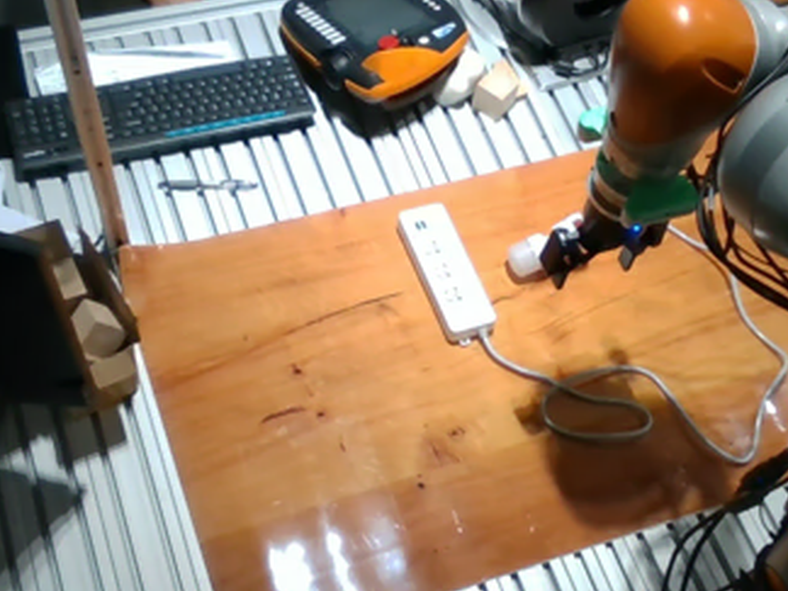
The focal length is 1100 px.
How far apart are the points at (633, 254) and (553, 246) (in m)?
0.123
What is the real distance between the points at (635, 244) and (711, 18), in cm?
36.5
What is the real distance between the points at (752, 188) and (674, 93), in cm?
15.5
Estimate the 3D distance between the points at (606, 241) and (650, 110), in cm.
25.5
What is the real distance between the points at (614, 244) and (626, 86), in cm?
28.5
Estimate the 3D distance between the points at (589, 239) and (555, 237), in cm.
3.9
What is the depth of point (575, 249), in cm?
127.0
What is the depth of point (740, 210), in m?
0.895
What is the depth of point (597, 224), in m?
1.213
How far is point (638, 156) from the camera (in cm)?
107.8
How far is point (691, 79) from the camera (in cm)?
96.2
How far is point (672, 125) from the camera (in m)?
1.016
